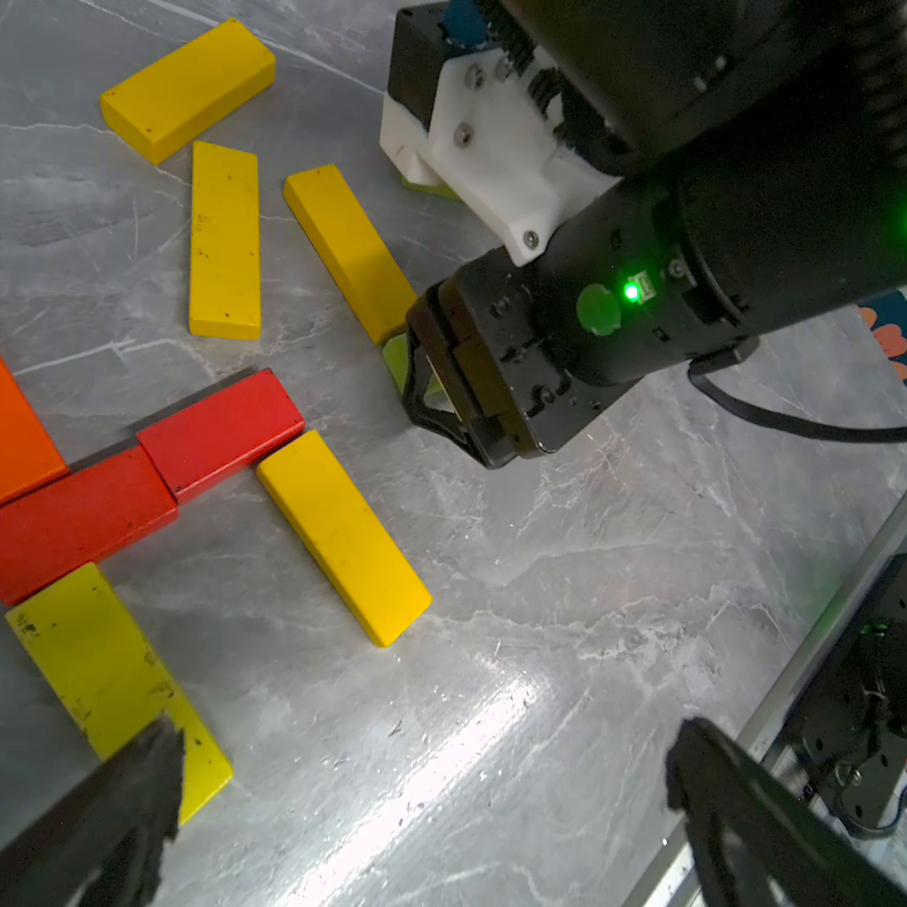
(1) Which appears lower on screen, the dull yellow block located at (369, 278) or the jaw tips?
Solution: The jaw tips are lower in the photo.
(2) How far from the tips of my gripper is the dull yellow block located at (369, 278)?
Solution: I estimate 9 in.
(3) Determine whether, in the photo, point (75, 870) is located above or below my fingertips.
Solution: Point (75, 870) appears below the fingertips in the photo.
